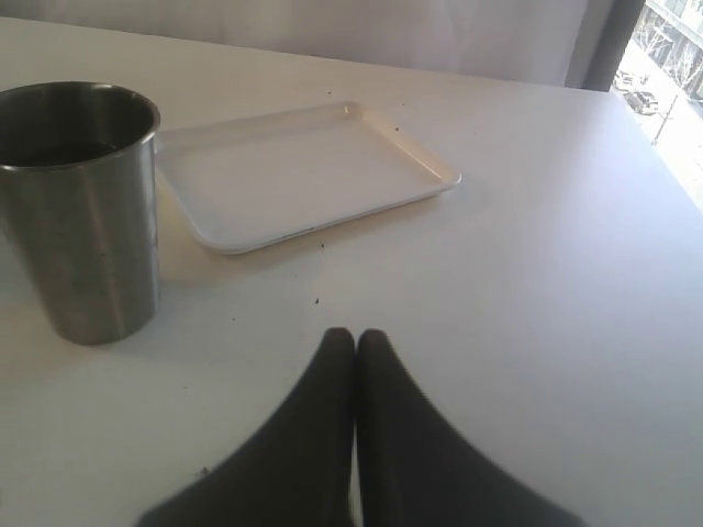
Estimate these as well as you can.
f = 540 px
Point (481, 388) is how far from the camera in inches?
12.0 in
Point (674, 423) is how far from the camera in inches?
11.8 in
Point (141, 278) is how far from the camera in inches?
11.7 in
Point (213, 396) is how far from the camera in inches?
11.2 in
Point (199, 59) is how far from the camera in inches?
26.5 in
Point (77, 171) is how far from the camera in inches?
9.0 in
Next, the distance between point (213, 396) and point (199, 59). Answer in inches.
19.9 in
